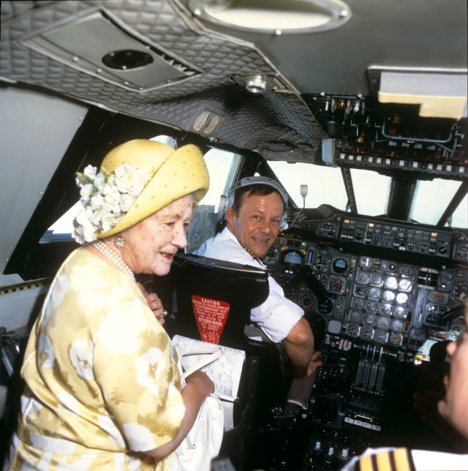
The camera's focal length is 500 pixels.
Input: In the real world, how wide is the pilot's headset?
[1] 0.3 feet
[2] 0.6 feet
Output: [2] 0.6 feet
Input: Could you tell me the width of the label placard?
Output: 0.3 feet.
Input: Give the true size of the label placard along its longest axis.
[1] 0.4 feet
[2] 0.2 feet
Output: [1] 0.4 feet
